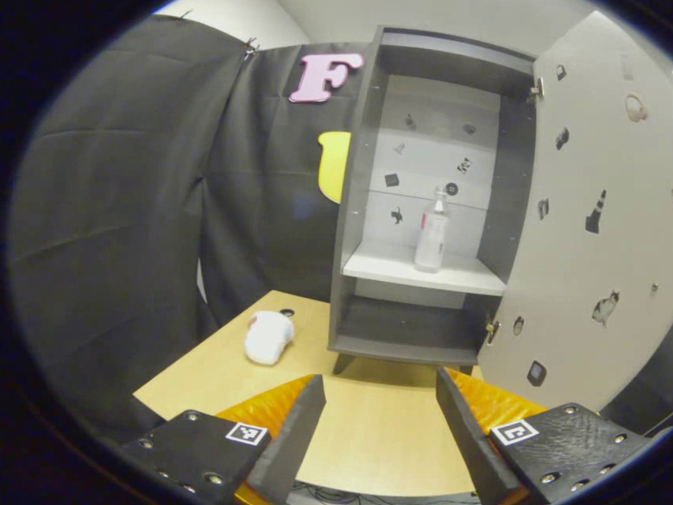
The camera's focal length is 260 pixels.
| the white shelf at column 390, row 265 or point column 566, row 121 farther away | the white shelf at column 390, row 265 |
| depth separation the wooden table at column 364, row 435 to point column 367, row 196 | 30.7 centimeters |
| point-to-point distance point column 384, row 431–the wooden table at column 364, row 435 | 4.7 centimeters |
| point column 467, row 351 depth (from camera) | 51.1 centimeters |
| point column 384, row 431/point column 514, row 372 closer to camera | point column 514, row 372 |
